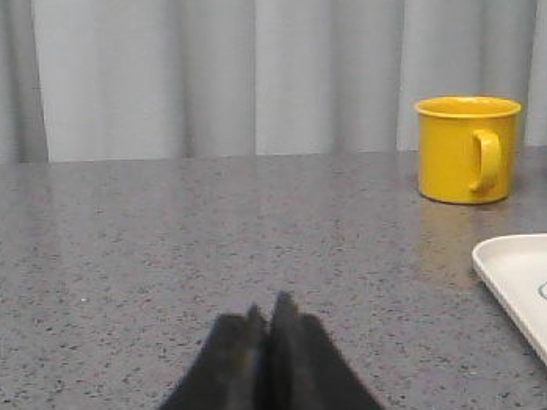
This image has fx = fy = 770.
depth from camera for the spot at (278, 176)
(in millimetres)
It's about 657 millimetres away.
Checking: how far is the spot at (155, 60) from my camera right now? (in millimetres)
Depth: 702 millimetres.
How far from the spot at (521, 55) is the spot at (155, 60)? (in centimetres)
Somewhere around 33.9 centimetres.
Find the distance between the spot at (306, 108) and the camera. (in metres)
Approximately 0.719 metres.
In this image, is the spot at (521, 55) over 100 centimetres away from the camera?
no
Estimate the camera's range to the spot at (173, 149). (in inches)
About 28.7 inches.
